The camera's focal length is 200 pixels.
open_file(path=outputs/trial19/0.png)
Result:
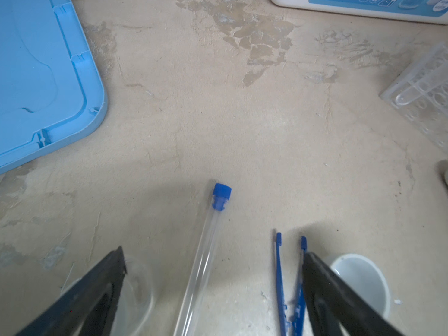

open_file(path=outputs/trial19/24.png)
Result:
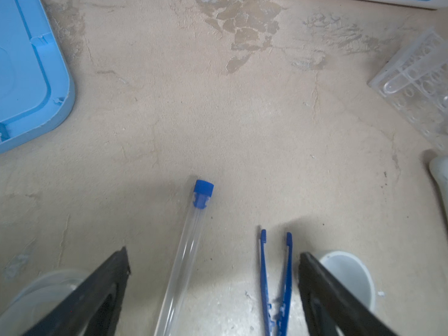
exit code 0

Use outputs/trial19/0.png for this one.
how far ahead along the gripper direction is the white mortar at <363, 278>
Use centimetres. 3.2
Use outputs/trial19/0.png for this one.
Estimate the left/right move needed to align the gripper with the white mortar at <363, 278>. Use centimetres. right 11.4
